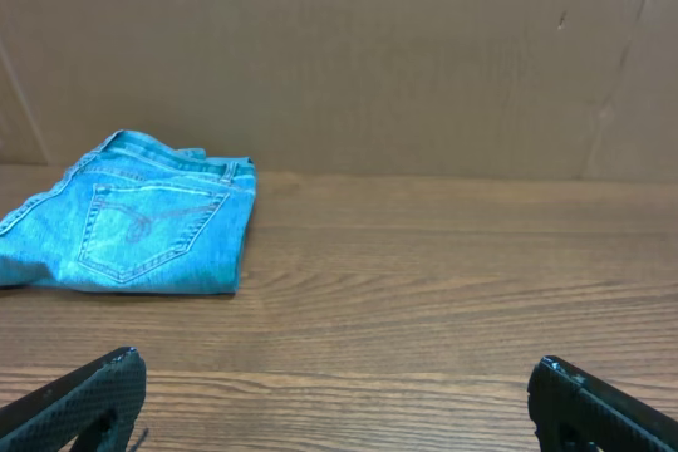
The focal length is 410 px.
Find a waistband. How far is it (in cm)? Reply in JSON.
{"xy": [139, 143], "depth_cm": 52.7}
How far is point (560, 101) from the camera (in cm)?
56.6
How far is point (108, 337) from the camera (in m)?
0.325
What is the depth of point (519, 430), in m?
0.265
